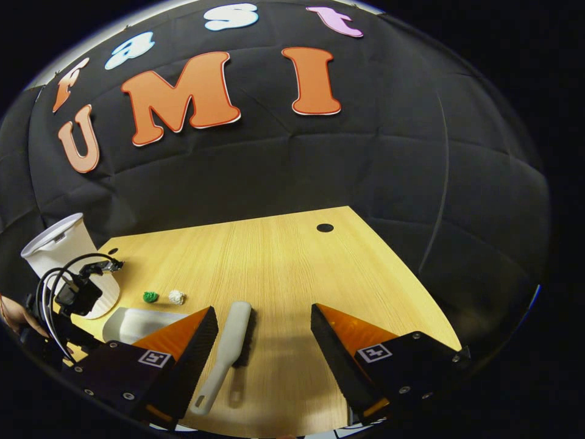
viewer distance to the surface at (x=282, y=359): 0.22 meters.
the black cloth wall at (x=262, y=176) depth: 0.61 meters.
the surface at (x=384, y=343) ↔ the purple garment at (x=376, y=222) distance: Can't see any purple garment.
distance the surface at (x=197, y=215) to the surface at (x=169, y=283): 0.32 meters.
